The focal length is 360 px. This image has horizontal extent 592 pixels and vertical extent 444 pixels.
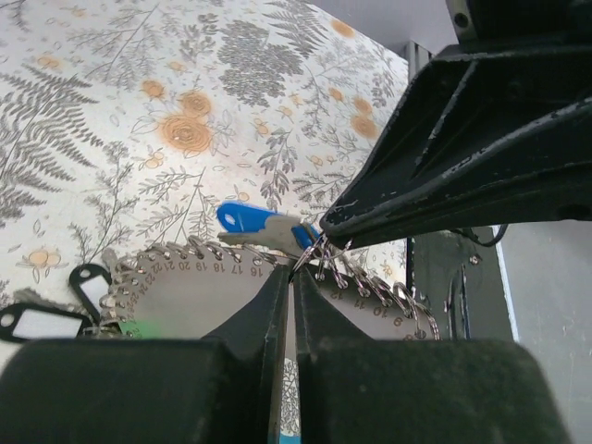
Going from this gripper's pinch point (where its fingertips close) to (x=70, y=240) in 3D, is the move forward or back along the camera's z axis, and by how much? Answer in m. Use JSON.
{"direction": "forward", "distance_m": 0.079}

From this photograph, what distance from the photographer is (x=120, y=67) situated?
321 mm

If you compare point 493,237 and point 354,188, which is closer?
point 354,188

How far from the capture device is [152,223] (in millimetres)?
257

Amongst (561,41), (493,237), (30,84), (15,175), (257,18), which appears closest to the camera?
(561,41)

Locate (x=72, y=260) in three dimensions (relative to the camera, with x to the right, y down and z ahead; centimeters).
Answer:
(-14.1, 2.1, 22.2)

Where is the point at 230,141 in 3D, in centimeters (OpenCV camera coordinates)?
(-6.2, -7.8, 33.0)

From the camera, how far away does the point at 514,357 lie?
33 millimetres

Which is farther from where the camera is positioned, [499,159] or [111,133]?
[111,133]

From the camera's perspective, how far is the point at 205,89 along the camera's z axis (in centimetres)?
35.3

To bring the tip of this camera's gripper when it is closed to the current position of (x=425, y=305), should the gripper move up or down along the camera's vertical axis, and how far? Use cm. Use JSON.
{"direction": "down", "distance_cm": 5.2}

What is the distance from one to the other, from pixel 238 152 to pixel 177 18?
0.190 metres

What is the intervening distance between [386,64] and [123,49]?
0.378m

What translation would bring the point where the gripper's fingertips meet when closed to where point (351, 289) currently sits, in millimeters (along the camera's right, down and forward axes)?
(26, 7, 0)

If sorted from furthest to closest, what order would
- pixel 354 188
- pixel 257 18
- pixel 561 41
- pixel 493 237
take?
pixel 257 18, pixel 493 237, pixel 354 188, pixel 561 41

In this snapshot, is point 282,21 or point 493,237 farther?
point 282,21

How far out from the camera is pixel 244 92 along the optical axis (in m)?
0.375

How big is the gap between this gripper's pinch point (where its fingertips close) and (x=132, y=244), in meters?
0.144

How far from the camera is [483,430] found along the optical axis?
0.094 feet

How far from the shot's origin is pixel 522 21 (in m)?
0.122

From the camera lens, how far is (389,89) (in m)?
0.515

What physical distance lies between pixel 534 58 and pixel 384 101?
40.7cm

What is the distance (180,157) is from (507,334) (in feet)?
1.130

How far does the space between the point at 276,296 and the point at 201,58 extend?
0.344m

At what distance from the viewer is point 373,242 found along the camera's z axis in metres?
0.133

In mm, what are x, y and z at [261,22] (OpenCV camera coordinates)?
(-48, -262, 459)

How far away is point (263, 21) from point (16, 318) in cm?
42.9
